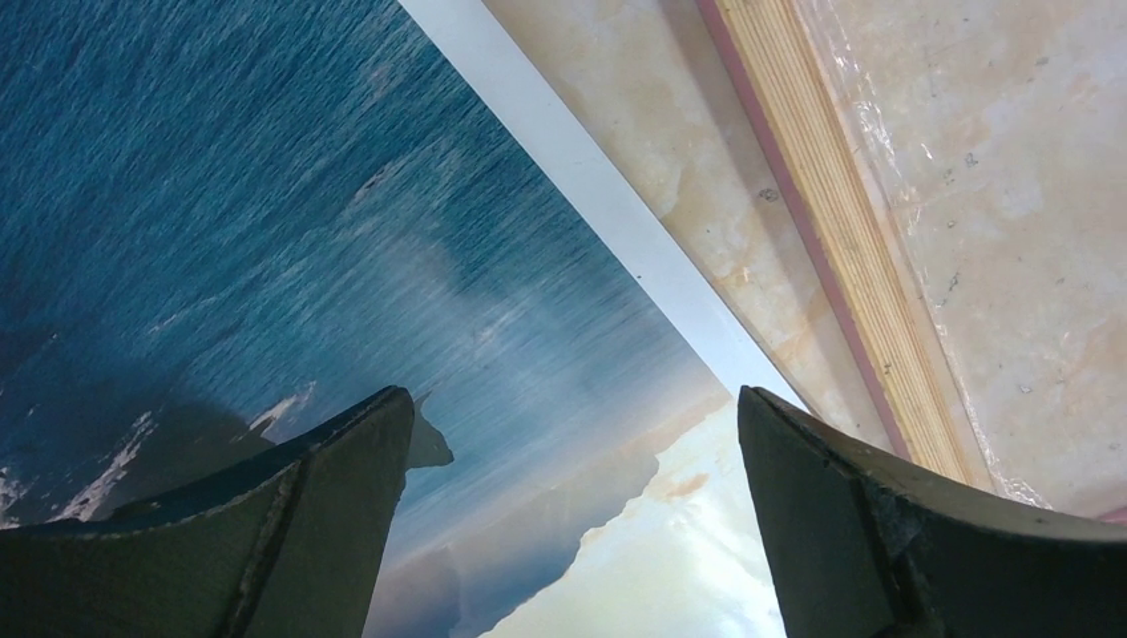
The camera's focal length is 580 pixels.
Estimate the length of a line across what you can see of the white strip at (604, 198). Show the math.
Real size ≈ 1.6 cm
Edge pixels: (583, 216), (625, 181)
Size in pixels = sqrt((625 - 583)^2 + (216 - 181)^2) = 55 px
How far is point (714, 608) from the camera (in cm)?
24.1
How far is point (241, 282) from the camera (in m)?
0.182
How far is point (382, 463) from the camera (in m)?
0.125
